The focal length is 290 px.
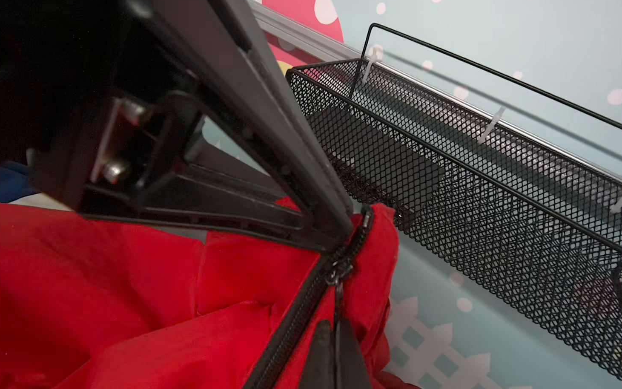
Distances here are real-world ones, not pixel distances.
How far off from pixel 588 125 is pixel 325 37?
0.34 metres

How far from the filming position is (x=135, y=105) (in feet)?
0.22

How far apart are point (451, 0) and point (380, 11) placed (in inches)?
3.70

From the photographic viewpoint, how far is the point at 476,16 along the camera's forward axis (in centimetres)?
32.7

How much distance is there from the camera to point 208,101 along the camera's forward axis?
71 mm

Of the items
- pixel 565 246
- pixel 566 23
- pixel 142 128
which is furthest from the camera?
pixel 566 23

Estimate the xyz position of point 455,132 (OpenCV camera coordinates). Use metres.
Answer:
(0.182, -0.072, 0.340)

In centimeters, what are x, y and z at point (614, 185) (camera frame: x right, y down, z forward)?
(31.0, -0.9, 26.4)

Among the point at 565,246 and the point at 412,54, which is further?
the point at 412,54

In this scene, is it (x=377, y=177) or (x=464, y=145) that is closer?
(x=377, y=177)

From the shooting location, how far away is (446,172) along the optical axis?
21.7 cm

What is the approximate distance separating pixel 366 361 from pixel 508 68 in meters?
0.37

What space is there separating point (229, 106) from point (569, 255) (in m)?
0.24

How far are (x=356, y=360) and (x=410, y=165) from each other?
186 millimetres

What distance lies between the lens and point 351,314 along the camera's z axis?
10.0cm

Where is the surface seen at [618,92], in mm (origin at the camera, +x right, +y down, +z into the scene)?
(330, -101, 273)

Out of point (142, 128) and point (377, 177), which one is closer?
point (142, 128)

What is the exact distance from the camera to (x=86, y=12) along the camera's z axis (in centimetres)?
5.2

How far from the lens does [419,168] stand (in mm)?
231

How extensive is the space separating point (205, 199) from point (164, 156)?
0.02 m

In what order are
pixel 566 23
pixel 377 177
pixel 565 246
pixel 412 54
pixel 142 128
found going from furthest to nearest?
1. pixel 412 54
2. pixel 566 23
3. pixel 377 177
4. pixel 565 246
5. pixel 142 128

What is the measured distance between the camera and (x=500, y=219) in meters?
0.21

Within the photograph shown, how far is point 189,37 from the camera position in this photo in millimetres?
61
